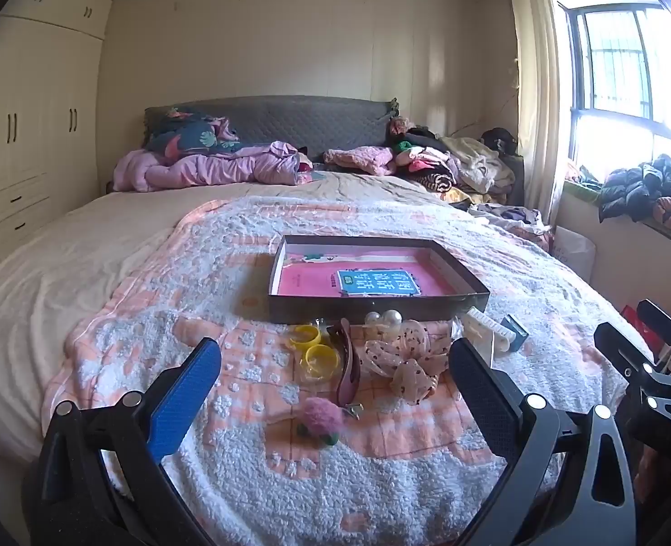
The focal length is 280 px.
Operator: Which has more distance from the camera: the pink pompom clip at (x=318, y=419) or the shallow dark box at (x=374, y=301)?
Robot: shallow dark box
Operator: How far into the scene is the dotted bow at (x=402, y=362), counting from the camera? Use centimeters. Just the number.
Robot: 25.4
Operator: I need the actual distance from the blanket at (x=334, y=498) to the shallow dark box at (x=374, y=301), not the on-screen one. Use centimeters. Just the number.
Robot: 22.2
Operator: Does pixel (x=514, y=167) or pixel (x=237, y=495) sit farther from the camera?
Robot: pixel (x=514, y=167)
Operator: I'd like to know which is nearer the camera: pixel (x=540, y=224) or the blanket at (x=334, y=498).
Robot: blanket at (x=334, y=498)
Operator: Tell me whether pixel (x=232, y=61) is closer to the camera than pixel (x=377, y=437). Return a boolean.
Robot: false
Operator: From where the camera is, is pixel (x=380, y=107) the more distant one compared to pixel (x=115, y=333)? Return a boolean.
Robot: true
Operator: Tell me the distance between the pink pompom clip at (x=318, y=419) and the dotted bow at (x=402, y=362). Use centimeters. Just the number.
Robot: 9.9
